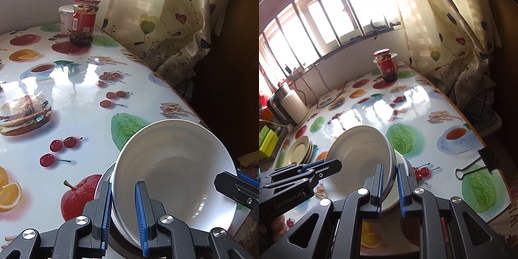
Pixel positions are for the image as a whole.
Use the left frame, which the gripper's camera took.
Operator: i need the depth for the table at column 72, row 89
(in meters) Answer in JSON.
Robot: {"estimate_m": 0.299}
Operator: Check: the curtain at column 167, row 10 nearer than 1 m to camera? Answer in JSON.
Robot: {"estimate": true}
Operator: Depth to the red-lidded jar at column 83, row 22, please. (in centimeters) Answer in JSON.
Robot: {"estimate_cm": 36.0}
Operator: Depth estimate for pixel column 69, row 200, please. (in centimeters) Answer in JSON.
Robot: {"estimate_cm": 18.3}
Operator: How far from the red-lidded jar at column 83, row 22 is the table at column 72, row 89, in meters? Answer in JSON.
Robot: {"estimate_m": 0.205}
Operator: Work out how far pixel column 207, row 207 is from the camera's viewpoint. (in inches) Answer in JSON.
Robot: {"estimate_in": 5.6}
